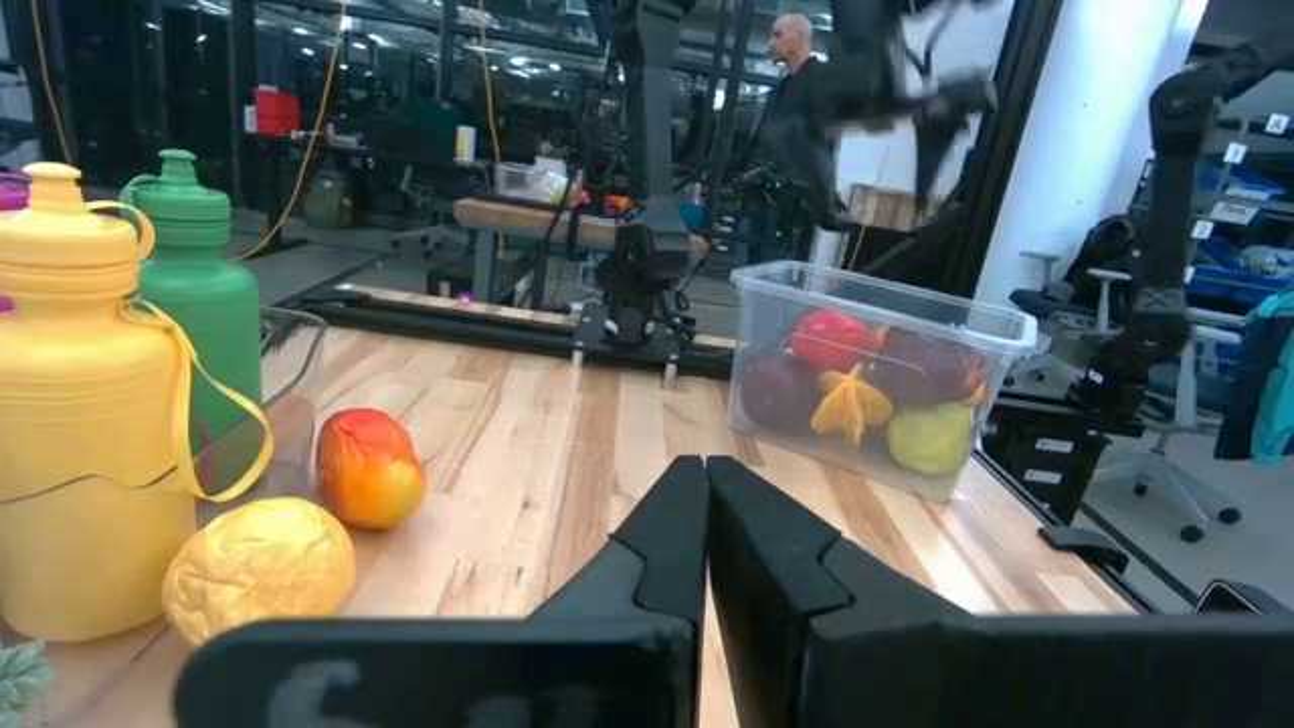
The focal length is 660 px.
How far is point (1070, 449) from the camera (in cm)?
79.0
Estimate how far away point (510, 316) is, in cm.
87.4
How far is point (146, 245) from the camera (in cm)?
28.3
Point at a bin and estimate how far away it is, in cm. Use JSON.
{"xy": [874, 356], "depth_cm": 55.2}
